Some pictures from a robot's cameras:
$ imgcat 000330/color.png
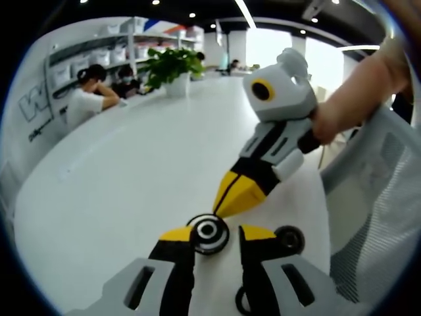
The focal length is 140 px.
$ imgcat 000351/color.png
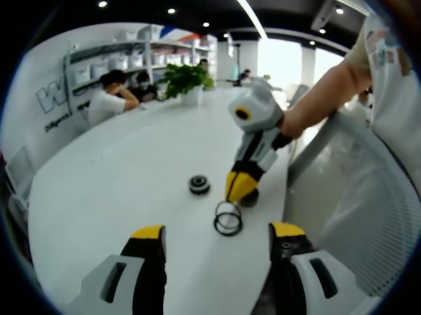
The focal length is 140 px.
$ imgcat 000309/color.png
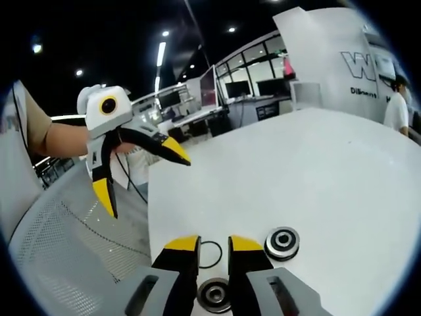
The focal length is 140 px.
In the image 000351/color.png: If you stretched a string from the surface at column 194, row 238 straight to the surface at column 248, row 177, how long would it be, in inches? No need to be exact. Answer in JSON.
{"estimate_in": 5}
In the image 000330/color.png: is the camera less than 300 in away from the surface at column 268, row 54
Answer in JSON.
{"estimate": true}
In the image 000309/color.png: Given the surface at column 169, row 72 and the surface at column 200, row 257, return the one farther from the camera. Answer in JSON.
{"estimate": "surface at column 169, row 72"}
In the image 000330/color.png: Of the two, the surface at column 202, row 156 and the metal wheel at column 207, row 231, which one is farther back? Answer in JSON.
{"estimate": "surface at column 202, row 156"}
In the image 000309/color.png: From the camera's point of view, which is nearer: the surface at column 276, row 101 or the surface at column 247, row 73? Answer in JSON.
{"estimate": "surface at column 276, row 101"}
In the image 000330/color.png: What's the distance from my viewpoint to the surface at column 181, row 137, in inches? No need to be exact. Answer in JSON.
{"estimate_in": 13}
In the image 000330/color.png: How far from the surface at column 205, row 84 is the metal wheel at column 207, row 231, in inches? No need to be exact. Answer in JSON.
{"estimate_in": 45}
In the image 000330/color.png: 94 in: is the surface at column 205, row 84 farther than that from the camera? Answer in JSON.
{"estimate": false}
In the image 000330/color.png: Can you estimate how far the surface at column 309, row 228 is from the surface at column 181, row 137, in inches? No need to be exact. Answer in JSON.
{"estimate_in": 12}
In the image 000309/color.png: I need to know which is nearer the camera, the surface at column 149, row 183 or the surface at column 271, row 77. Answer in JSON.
{"estimate": "surface at column 149, row 183"}
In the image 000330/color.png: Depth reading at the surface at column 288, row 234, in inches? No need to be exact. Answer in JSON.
{"estimate_in": 5}
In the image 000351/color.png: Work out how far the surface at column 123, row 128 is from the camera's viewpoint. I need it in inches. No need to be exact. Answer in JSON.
{"estimate_in": 24}
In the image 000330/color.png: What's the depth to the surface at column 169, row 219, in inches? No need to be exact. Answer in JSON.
{"estimate_in": 6}
